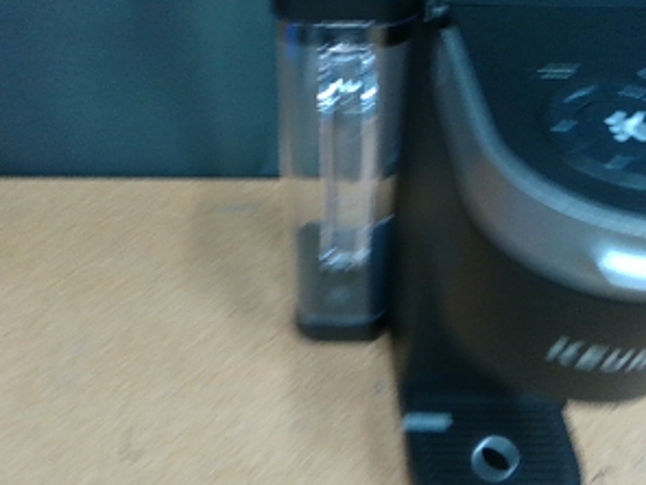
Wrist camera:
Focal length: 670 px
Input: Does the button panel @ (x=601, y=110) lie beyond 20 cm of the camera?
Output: yes
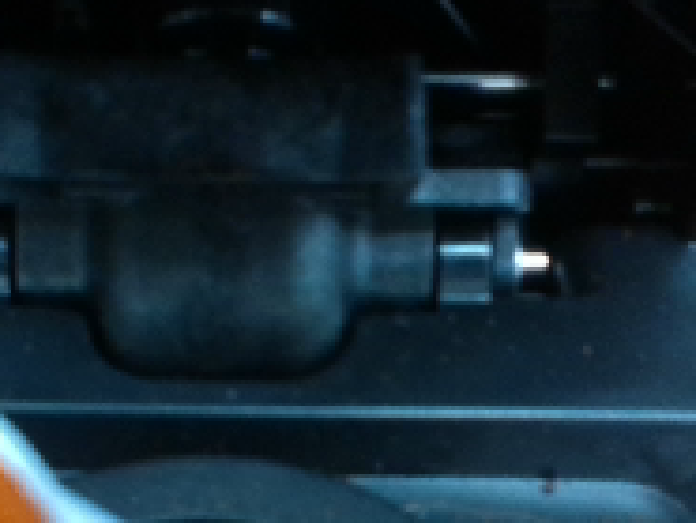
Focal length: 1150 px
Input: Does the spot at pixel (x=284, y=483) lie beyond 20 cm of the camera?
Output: no
